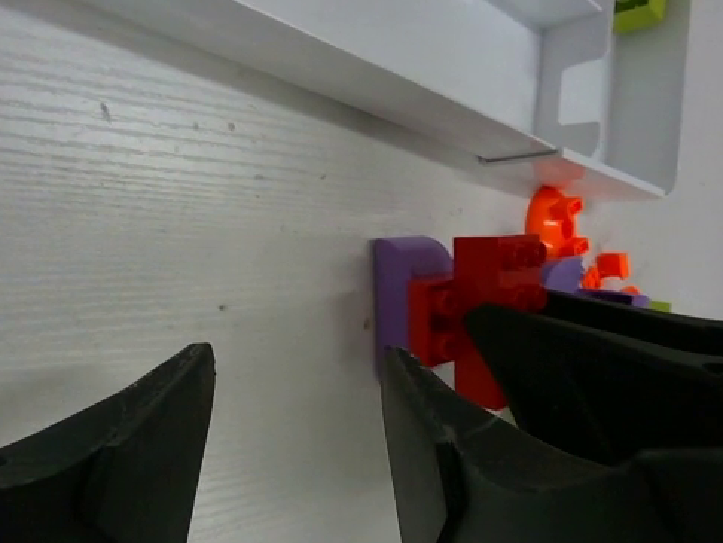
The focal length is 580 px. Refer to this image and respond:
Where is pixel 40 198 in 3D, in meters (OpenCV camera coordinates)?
(-0.091, -0.021, 0.160)

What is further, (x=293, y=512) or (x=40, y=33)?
(x=293, y=512)

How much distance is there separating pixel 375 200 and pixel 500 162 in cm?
7.8

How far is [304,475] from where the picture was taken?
0.228m

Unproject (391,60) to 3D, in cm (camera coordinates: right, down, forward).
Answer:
(1.2, -8.9, 24.9)

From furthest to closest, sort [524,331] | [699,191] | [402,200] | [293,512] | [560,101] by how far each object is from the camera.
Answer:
[699,191], [560,101], [402,200], [293,512], [524,331]

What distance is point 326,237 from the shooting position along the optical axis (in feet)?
0.760

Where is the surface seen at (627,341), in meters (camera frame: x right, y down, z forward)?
(0.080, 0.021, 0.178)

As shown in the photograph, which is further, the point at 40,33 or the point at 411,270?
the point at 411,270

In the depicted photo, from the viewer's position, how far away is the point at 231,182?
202mm

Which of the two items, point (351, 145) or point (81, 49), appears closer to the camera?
point (81, 49)

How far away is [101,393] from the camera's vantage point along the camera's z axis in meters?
0.173

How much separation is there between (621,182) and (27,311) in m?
0.281

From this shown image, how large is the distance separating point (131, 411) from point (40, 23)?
0.124m

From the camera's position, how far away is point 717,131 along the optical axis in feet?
1.739

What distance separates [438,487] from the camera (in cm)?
8.4

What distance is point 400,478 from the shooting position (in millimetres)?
124

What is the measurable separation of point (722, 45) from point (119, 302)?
0.563 metres

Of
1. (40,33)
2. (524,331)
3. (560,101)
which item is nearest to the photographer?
(40,33)

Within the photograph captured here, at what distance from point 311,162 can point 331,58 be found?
0.044 meters

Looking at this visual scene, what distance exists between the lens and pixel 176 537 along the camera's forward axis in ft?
0.362

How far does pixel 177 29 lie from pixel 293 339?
114mm

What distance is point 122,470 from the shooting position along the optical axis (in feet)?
0.266
